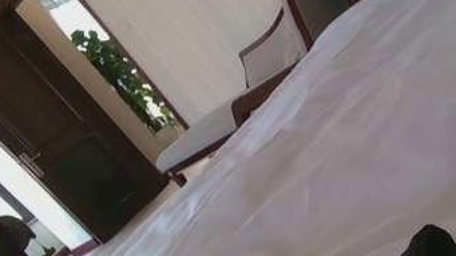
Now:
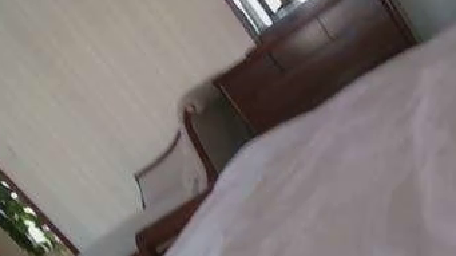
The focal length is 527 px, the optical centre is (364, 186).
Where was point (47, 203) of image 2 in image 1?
[162, 80]
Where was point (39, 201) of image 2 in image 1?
[155, 78]
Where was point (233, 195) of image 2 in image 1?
[325, 53]
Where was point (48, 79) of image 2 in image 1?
out of view
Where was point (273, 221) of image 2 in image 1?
[364, 70]
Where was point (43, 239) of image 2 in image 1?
[159, 114]
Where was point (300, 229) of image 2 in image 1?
[394, 74]
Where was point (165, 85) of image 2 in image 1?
out of view
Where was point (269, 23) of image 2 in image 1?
out of view
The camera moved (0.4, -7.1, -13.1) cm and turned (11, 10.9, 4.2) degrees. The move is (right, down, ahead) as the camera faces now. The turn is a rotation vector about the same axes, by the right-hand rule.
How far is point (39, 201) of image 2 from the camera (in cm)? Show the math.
Same point in image 1: (155, 78)
Lens distortion: small
Without the rotation = (155, 78) rotated by (-11, -10.9, -4.2) degrees = (29, 196)
Disparity in x = 29 - 39 = -10 px
Pixels from centre = 29 - 364 = -335 px
Depth = (focal length · move right - pixels from centre · move ahead) / disparity = (527 · 0.4 - (-335) · (-13.1)) / (-10) = (210.8 - 4388.5) / (-10) = -4177.7 / (-10) = 417.8 cm
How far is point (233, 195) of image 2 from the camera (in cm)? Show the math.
Same point in image 1: (325, 53)
Lens distortion: small
Without the rotation = (325, 53) rotated by (-11, -10.9, -4.2) degrees = (218, 161)
Disparity in y = 161 - 195 = -34 px
Pixels from centre = 161 - 186 = -25 px
Depth = (focal length · move down - pixels from centre · move ahead) / disparity = (527 · (-7.1) - (-25) · (-13.1)) / (-34) = (-3741.7 - 327.5) / (-34) = -4069.2 / (-34) = 119.7 cm
